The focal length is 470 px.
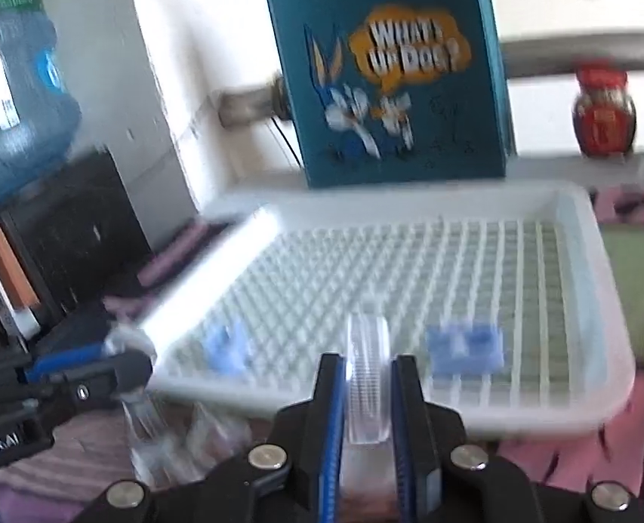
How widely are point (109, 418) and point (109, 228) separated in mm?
376

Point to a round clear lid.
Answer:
[368,379]

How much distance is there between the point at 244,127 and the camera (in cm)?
71.5

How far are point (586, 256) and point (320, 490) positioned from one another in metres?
0.254

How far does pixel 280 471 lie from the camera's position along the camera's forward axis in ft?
0.244

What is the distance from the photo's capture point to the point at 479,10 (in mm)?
410

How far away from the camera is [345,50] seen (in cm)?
50.9

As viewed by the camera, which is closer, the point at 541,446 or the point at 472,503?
the point at 472,503

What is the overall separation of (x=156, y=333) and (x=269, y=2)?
399mm

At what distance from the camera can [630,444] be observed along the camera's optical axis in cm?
17.2

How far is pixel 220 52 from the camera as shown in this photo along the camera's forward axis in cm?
69.1

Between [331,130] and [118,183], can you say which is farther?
[118,183]

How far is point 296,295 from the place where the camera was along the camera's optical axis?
0.358 m

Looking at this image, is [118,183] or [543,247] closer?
[543,247]

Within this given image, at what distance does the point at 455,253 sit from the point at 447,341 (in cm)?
12.3

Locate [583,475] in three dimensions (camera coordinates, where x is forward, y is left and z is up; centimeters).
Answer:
(17.1, -11.6, -10.0)

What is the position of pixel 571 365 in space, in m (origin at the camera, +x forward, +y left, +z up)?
(0.218, -0.132, -0.057)

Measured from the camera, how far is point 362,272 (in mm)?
362
